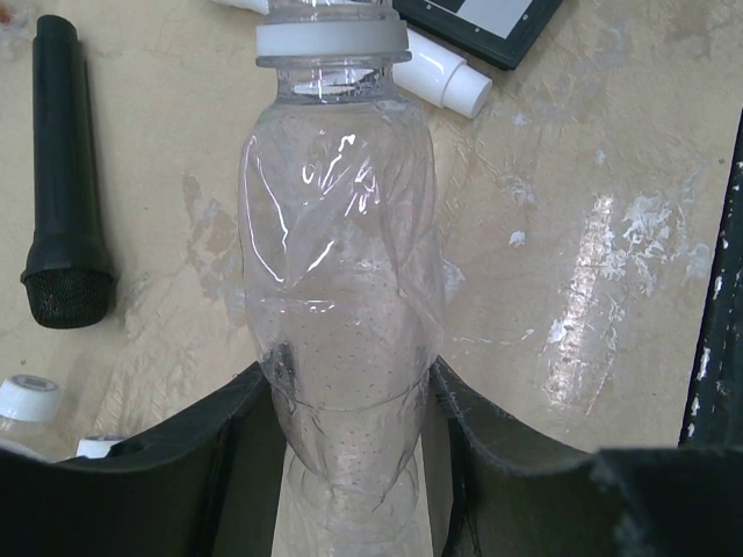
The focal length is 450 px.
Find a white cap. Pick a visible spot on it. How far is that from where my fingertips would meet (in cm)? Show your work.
Where the fingertips would meet: at (353, 357), depth ≈ 14.8 cm
White cap: at (29, 399), depth ≈ 25.6 cm
Forward = object depth − fingertip depth = 25.6 − 14.8 = 10.8 cm
Right of the fingertips ≈ -19.2 cm
Down from the fingertips ≈ 4.3 cm
Total distance = √(forward² + right² + down²) = √(10.8² + (-19.2)² + 4.3²) = 22.4 cm
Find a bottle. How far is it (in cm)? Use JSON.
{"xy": [344, 263], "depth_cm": 8.9}
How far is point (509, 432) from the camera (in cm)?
8.1
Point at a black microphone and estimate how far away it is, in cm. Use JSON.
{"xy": [67, 275], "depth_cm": 27.3}
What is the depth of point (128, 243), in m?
0.317
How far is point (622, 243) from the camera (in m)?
0.261
